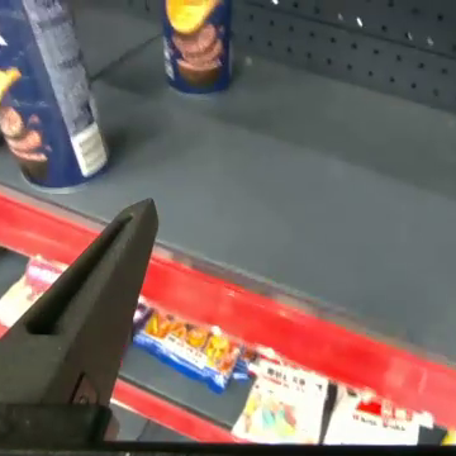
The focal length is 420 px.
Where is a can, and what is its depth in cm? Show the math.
Location: (204, 58)
Endpoints: (164, 46), (229, 46)
Span in the image = 229 - 164 = 65 px
Real span ≈ 6.0 cm
Depth = focal length · real span / span in the image = 420 · 6.0 / 65 = 38.8 cm
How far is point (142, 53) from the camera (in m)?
0.466
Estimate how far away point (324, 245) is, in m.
0.308
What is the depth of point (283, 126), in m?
0.401
